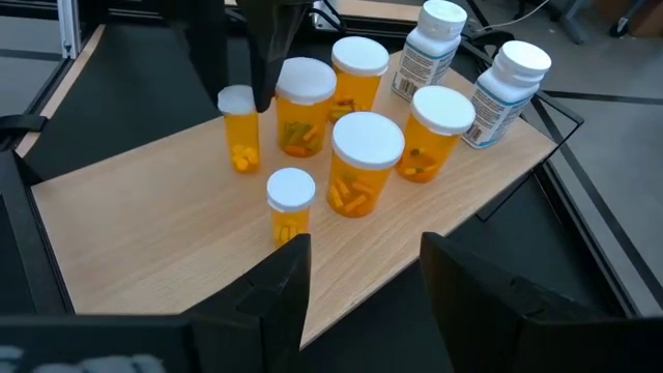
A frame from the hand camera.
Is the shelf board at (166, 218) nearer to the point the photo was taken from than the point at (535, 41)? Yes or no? yes
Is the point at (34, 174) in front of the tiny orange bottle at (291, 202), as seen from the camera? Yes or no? no
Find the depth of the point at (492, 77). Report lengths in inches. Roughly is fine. approx. 11in
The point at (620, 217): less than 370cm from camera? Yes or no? yes
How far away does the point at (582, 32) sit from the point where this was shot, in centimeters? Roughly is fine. approx. 256cm
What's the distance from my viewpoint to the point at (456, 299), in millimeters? approx. 81mm
